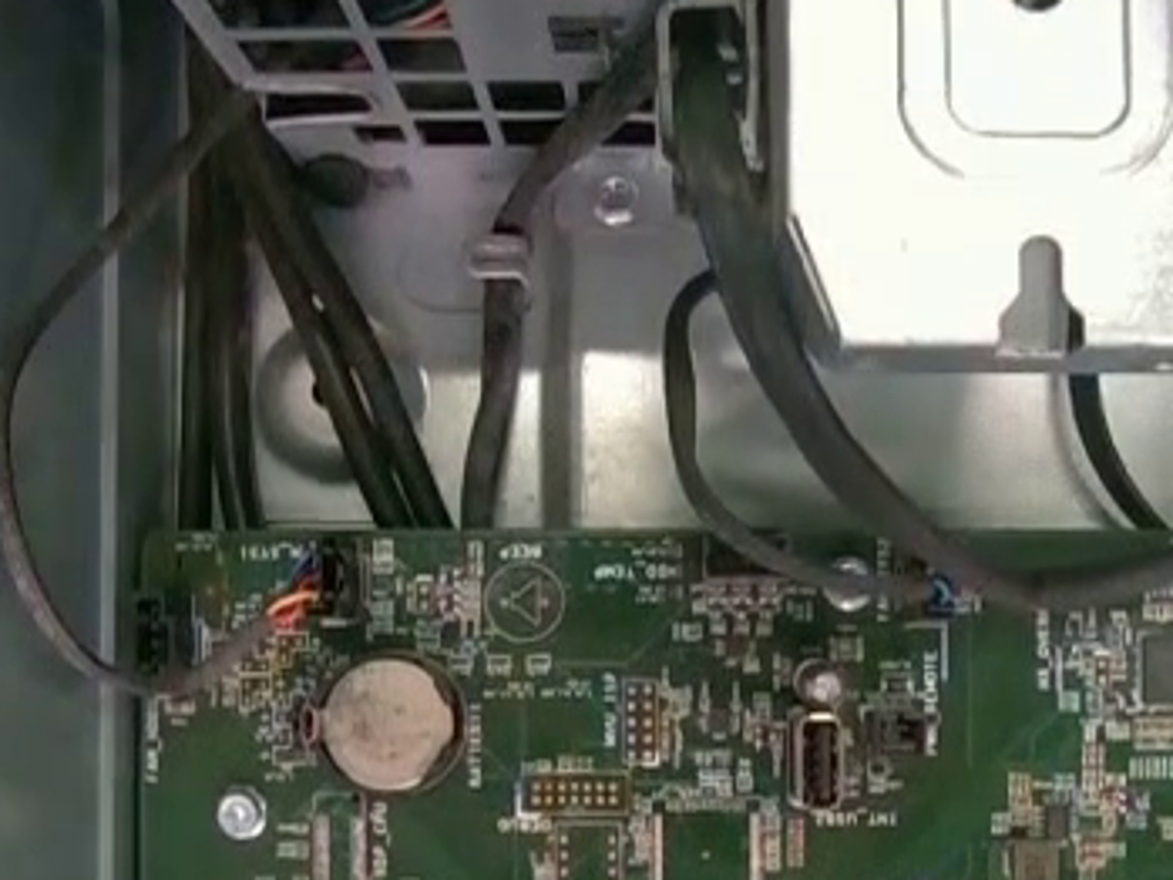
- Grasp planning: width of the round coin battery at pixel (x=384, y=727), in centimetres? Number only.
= 2.2
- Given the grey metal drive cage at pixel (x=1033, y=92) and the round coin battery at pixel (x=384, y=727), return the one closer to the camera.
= grey metal drive cage
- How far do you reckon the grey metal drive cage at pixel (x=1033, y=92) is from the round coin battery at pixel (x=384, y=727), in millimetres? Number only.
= 127
